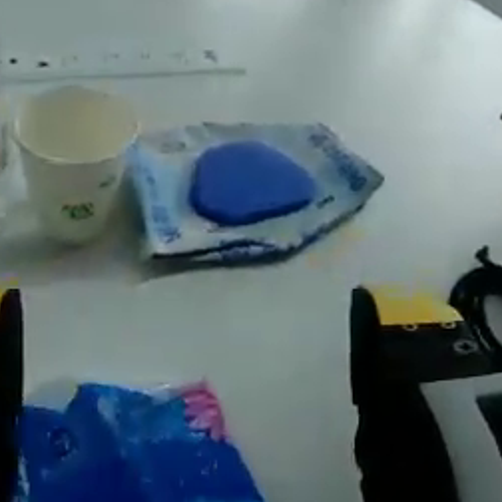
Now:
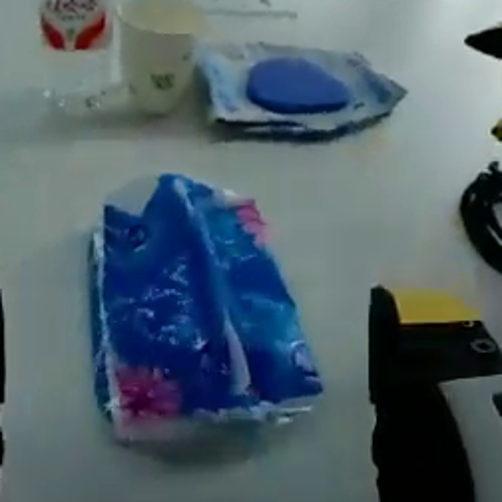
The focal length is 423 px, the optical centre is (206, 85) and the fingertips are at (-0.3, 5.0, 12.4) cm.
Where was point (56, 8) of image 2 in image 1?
out of view
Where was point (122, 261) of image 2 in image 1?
[46, 471]
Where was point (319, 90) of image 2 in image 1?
[279, 186]
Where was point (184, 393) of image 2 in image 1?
out of view
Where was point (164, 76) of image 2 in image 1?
[80, 206]
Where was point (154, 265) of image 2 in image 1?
[83, 489]
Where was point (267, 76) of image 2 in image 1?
[215, 174]
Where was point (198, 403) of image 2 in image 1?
out of view
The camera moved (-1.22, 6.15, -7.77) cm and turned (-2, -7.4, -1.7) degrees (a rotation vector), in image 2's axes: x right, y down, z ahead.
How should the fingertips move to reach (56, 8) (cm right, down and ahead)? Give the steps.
Match in image 1: out of view, so can't triangulate
Estimated depth ≈ 28.5 cm
Right of the camera ≈ -10.6 cm
Down from the camera ≈ -5.5 cm
From the fingertips = (right, down, depth) − fingertips = (-10.6, -5.5, 28.5) − (-0.3, 5.0, 12.4) = (-10.3, -10.5, 16.1) cm
Would the fingertips close on that exact spot? no
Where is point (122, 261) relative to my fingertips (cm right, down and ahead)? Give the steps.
Match in image 1: (46, 471)
Lens distortion: too large to triangulate
Estimated depth ≈ 21.0 cm
Right of the camera ≈ -4.5 cm
Down from the camera ≈ 9.4 cm
From the fingertips = (right, down, depth) − fingertips = (-4.5, 9.4, 21.0) − (-0.3, 5.0, 12.4) = (-4.2, 4.4, 8.6) cm
Would the fingertips close on that exact spot? no
